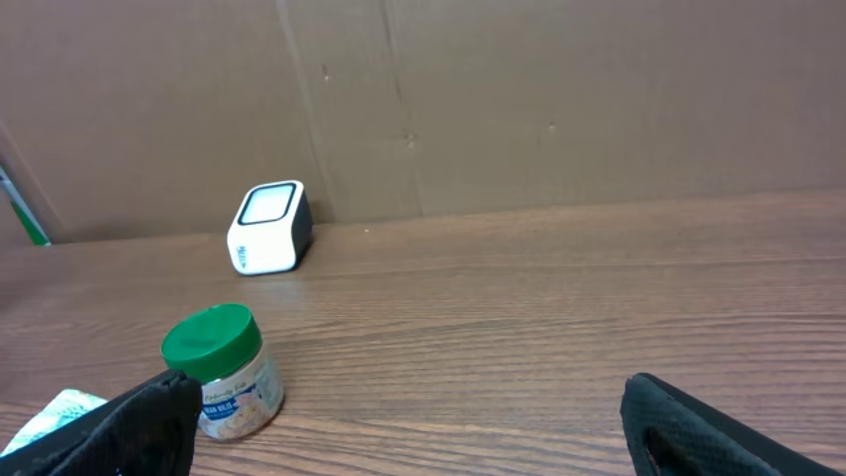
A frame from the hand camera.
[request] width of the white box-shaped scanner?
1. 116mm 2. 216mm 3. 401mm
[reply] 1
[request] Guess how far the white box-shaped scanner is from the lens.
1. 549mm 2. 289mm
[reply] 1
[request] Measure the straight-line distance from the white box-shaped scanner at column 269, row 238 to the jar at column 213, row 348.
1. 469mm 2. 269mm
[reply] 2
